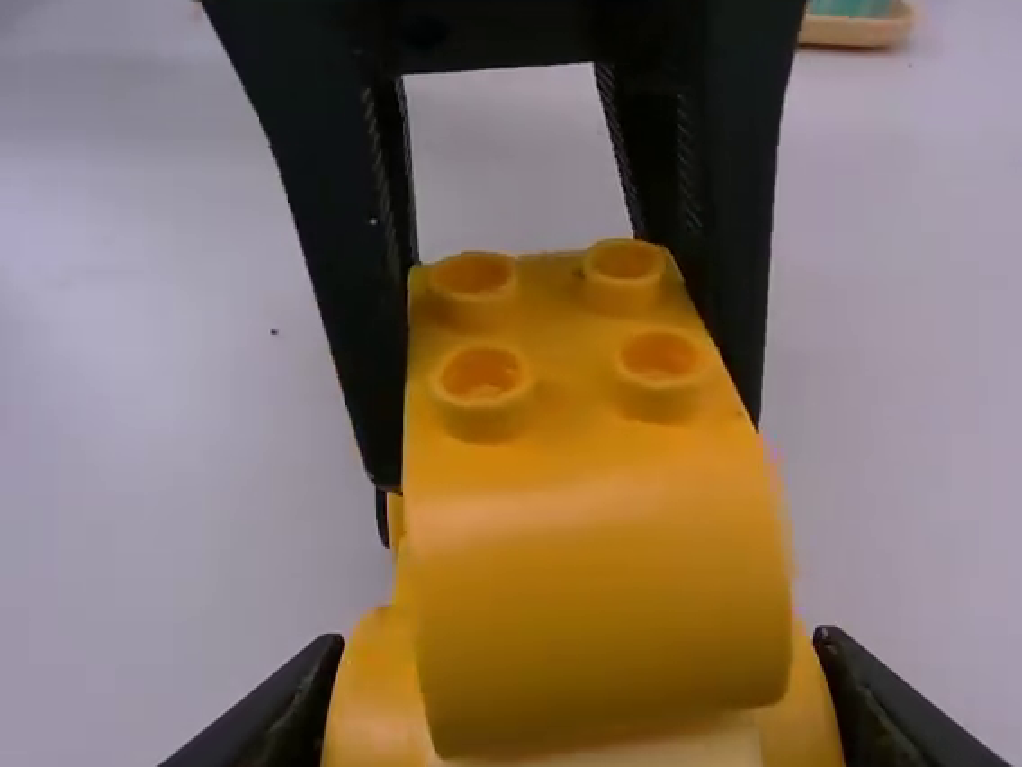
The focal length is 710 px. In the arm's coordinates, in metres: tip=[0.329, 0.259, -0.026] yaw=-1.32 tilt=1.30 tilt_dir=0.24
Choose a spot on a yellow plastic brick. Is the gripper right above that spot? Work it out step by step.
Yellow plastic brick: pixel (594, 517)
Spot straight below the gripper: (583, 672)
Offset right in the picture: about -0.001 m
Offset up in the picture: about -0.007 m, after correcting for the viewing angle (in raw pixels, the point is above the landing spot)
Picture right, in the arm's axes = (cos(yaw), sin(yaw)) = (cos(-1.32), sin(-1.32)) = (0.248, -0.969)
Picture up, in the arm's axes = (-sin(yaw), cos(yaw)) = (0.969, 0.248)
Move = offset right * picture right + offset up * picture up = -0.001 * (0.248, -0.969) + (-0.007) * (0.969, 0.248) = (-0.007, -0.001) m
New position = tip + move = (0.329, 0.259) + (-0.007, -0.001) = (0.322, 0.258) m
Distance to move = sqrt((-0.007)^2 + (-0.001)^2) = 0.007 m
Lined up (within 0.02 m)? 0.007 < 0.02, so yes
